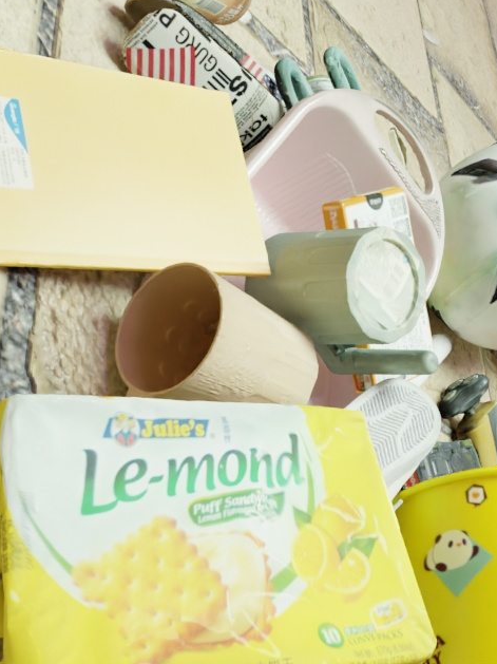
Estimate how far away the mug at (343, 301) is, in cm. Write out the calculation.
Edges: (245, 290), (425, 290)
True span ≈ 12.7 cm
Span in the image = 425 − 245 = 180 px
Focal length ≈ 970 px
Depth = focal length × true span / span in the image = 970 × 12.7 / 180 = 68.4 cm
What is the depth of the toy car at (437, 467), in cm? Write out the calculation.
Edges: (403, 487), (481, 465)
True span ≈ 7.3 cm
Span in the image = √((481 − 403)² + (487 − 465)²) = 81 px
Depth = focal length × true span / span in the image = 970 × 7.3 / 81 = 87.4 cm
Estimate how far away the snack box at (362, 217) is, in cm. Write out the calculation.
Edges: (362, 194), (397, 377)
True span ≈ 14.7 cm
Span in the image = √((397 − 362)² + (377 − 194)²) = 186 px
Depth = focal length × true span / span in the image = 970 × 14.7 / 186 = 76.7 cm
